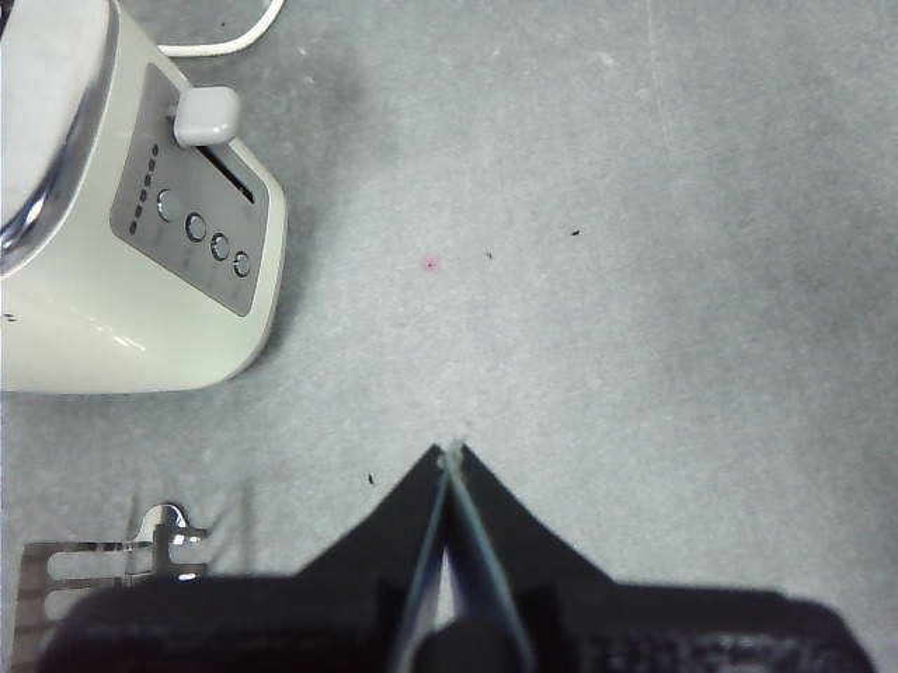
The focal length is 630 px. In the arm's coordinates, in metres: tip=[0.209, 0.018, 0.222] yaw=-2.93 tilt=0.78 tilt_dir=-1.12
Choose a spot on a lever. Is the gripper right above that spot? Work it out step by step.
Lever: pixel (205, 117)
Spot straight below the gripper: (547, 532)
Offset right in the picture ≈ -0.129 m
Offset up in the picture ≈ 0.165 m
Picture right, in the arm's axes = (cos(yaw), sin(yaw)) = (cos(-2.93), sin(-2.93)) = (-0.978, -0.210)
Picture up, in the arm's axes = (-sin(yaw), cos(yaw)) = (0.210, -0.978)
Move = offset right × picture right + offset up × picture up = -0.129 × (-0.978, -0.210) + 0.165 × (0.210, -0.978) = (0.161, -0.134) m
New position = tip + move = (0.209, 0.018) + (0.161, -0.134) = (0.370, -0.116) m
Length of the move = √(0.161² + (-0.134)²) = 0.209 m
Lined up (within 0.02 m)? 0.209 ≥ 0.02, so no
